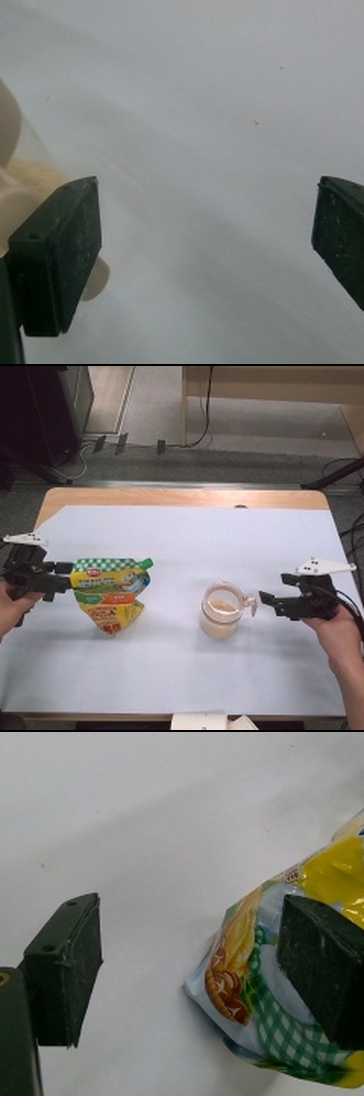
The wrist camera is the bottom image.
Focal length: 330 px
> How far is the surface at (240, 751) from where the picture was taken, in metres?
0.341m
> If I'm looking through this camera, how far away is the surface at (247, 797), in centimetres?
31.1cm
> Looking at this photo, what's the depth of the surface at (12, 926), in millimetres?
176mm
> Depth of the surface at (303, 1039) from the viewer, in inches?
5.4in
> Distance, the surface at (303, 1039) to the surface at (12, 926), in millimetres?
155mm
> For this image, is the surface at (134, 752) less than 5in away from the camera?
nope
